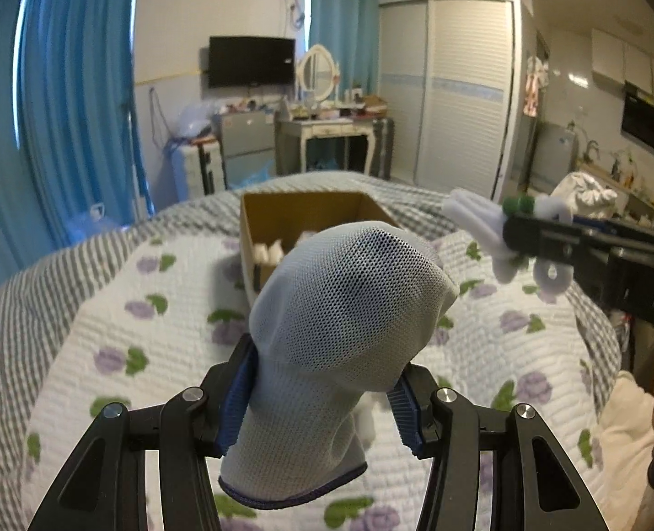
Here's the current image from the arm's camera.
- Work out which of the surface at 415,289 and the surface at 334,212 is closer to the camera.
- The surface at 415,289
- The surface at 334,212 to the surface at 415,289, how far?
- Approximately 0.42 metres
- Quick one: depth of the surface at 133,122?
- Approximately 1.46 metres
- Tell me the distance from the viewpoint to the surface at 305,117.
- Approximately 1.99 metres
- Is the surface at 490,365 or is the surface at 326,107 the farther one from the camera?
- The surface at 326,107
